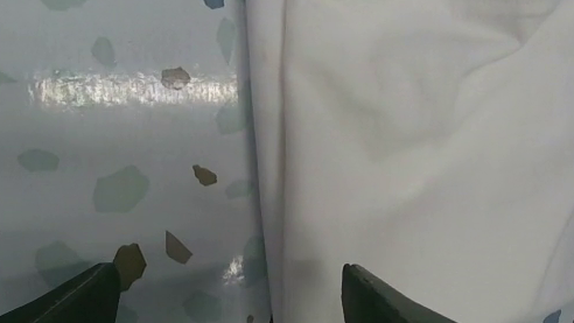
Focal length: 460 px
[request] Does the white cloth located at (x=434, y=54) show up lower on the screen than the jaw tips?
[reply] No.
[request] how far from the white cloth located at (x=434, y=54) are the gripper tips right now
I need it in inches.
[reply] Around 5.3 inches, I'd say.
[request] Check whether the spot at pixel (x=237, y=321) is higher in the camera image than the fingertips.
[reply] No.
